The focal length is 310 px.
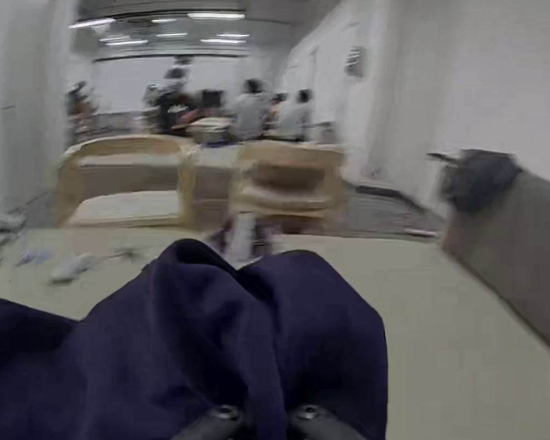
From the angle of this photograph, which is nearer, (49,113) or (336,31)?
(49,113)

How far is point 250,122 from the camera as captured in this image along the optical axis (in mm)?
4698

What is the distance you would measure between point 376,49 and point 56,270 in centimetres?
388.4

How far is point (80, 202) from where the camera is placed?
1.26m

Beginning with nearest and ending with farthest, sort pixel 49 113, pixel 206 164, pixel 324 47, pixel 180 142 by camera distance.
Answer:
pixel 180 142 < pixel 206 164 < pixel 49 113 < pixel 324 47

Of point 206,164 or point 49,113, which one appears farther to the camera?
point 49,113

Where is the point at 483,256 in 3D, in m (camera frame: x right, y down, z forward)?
(0.676, 0.097, 0.856)

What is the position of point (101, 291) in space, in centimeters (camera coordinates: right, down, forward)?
(-39.9, 15.3, 62.6)

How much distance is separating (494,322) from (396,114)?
3387 millimetres

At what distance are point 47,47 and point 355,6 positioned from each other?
13.235 ft

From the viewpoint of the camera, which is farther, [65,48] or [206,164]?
[65,48]

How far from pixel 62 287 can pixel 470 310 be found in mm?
1042

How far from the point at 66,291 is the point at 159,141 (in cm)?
101.6

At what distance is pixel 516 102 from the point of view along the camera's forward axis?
6.400 feet

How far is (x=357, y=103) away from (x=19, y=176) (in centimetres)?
399.7

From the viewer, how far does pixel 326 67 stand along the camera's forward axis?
5.19 meters

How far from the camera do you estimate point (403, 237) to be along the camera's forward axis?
262.6cm

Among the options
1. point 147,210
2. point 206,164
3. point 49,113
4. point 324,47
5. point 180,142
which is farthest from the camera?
point 324,47

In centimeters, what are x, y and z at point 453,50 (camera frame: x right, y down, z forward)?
(189.8, -190.7, 272.9)

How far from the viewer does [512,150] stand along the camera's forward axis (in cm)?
202.8

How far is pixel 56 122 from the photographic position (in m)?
2.90

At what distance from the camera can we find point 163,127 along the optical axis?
3.09 m

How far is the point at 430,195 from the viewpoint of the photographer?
3222mm
